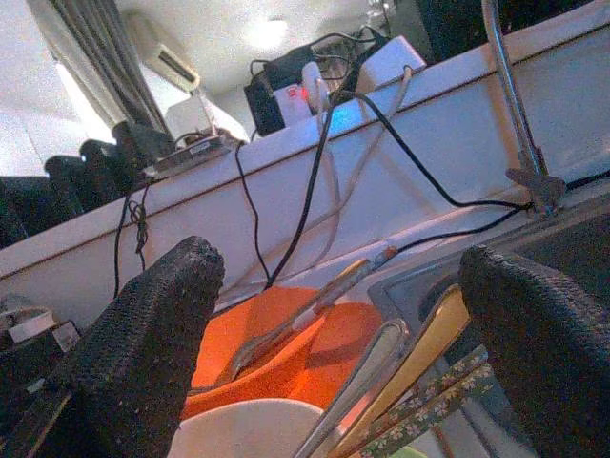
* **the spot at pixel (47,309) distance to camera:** 55.4 centimeters
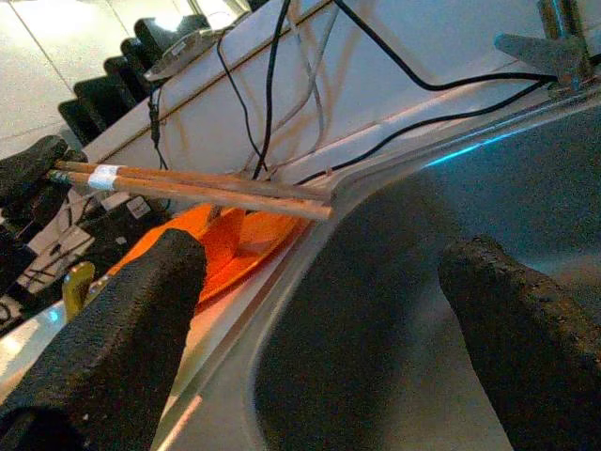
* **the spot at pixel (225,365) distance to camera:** 24.2 centimeters
